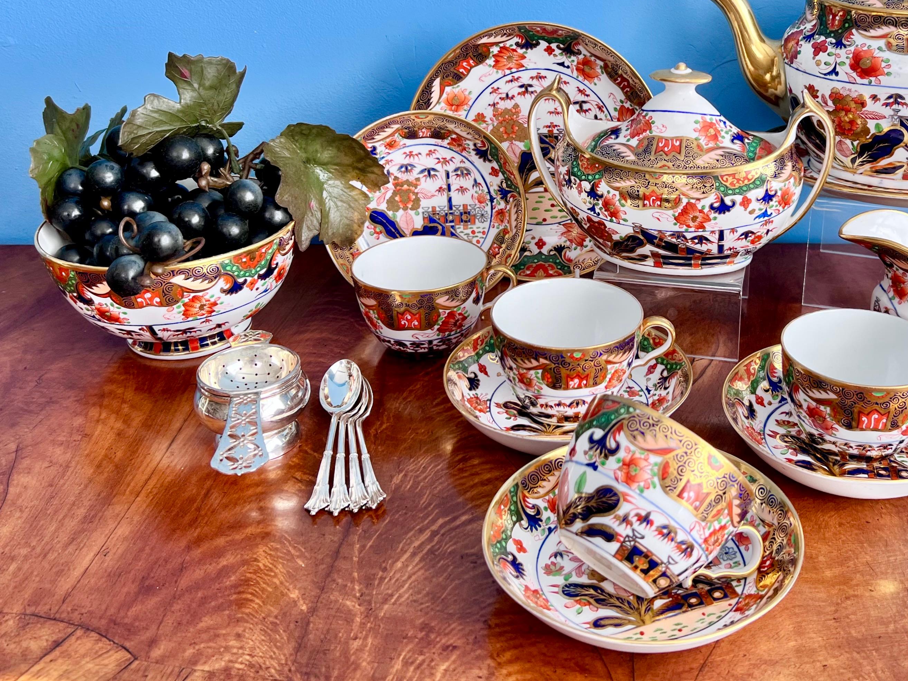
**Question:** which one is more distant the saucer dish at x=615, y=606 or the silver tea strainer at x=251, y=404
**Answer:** The silver tea strainer.

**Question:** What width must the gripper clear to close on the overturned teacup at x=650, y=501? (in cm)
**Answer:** 9.7 cm.

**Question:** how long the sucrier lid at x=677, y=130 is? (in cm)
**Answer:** 9.9 cm.

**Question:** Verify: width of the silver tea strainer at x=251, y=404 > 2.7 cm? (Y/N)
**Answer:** Y.

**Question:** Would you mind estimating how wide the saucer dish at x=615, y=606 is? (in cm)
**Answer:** 13.9 cm.

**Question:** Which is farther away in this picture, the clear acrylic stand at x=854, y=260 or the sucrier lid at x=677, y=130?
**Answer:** The clear acrylic stand.

